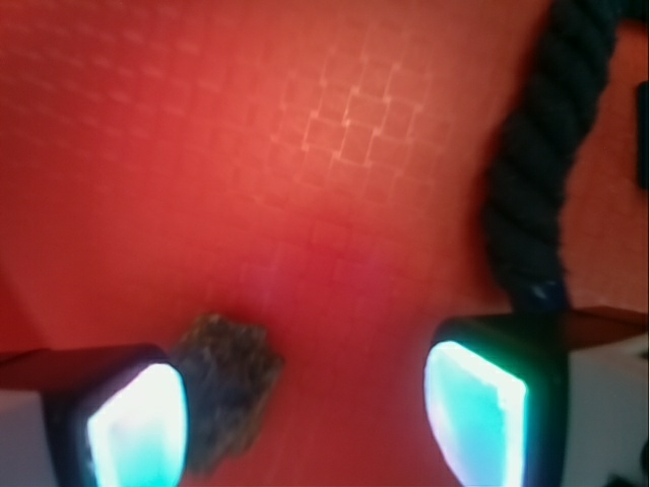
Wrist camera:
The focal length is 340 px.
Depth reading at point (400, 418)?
9.2 cm or so.
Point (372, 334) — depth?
I'd estimate 8.8 cm.
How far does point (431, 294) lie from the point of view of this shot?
Estimated at 8.6 cm.
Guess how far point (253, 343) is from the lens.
Depth: 8.5 cm.
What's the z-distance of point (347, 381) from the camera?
Roughly 9.1 cm.
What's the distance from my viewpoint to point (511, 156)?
Close to 7.6 cm.
